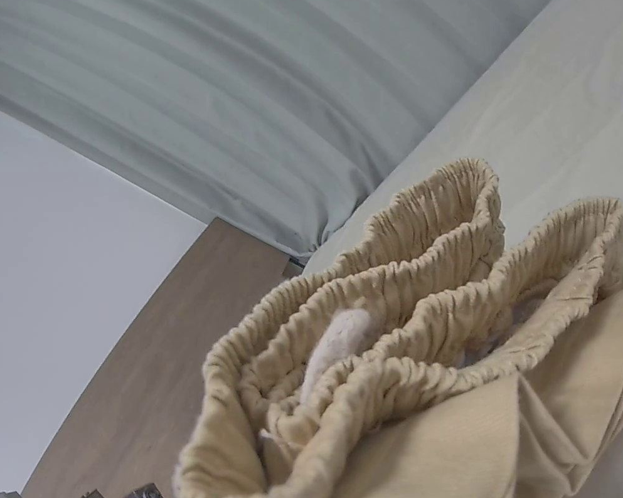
<question>how far away is the surface at column 272, row 255 from the camera in this shot
Measure in centimetres. A rough figure will do.</question>
<answer>approximately 146 centimetres</answer>
<question>What is the depth value of the surface at column 191, row 241 in centimetres? A rough figure will do.</question>
<answer>approximately 137 centimetres</answer>
<question>Tell me whether the surface at column 146, row 303 is closer to the camera than the surface at column 113, row 370. (Y/N)</question>
<answer>N</answer>
<question>The surface at column 235, row 14 or the surface at column 6, row 177, which one's closer?</question>
<answer>the surface at column 235, row 14</answer>
<question>The surface at column 270, row 24 is less than 60 centimetres from camera, true? (Y/N)</question>
<answer>N</answer>
